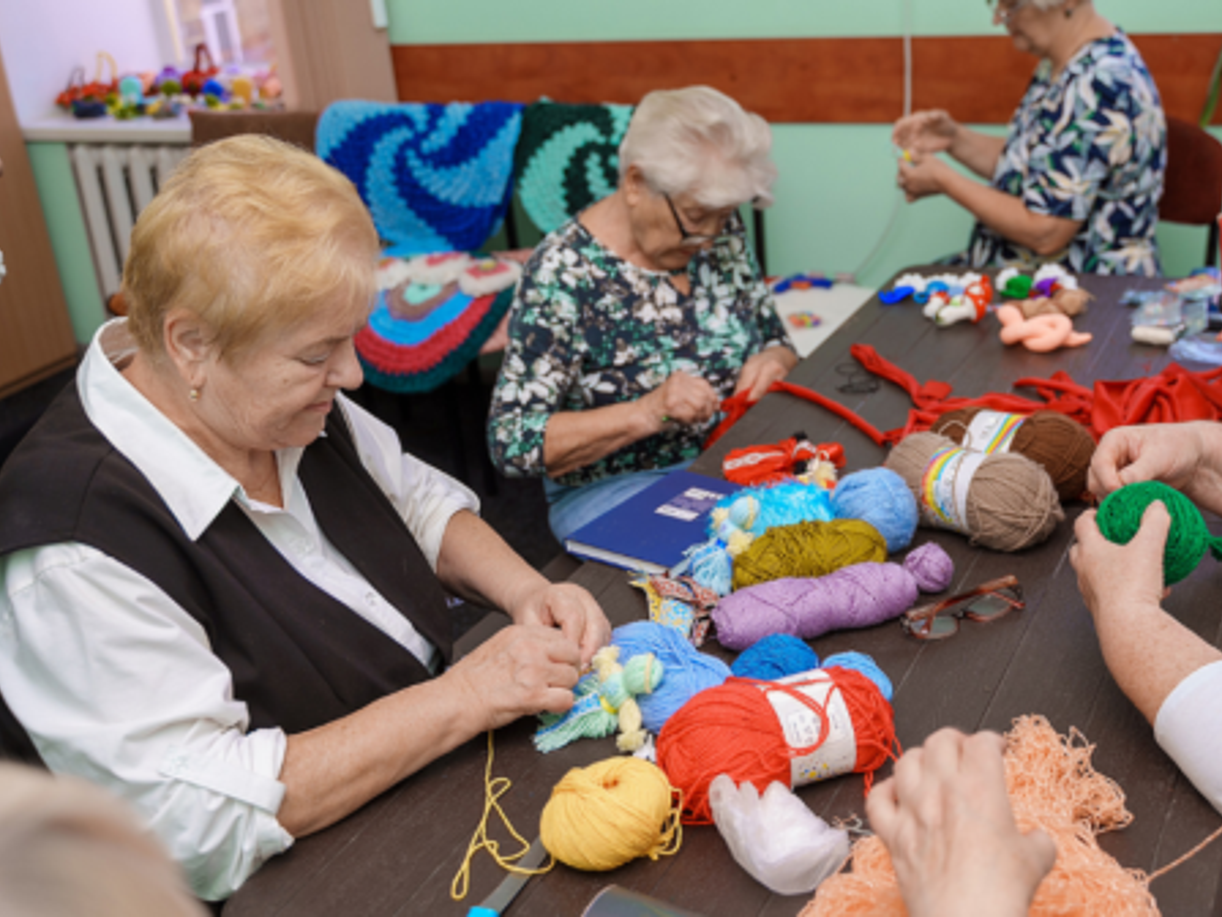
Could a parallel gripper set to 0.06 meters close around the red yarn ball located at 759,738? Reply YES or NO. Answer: NO
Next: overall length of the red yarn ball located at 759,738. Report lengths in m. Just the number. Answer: 0.163
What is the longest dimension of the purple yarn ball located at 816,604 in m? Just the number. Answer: 0.195
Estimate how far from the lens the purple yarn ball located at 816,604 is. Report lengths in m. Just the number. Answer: 1.195
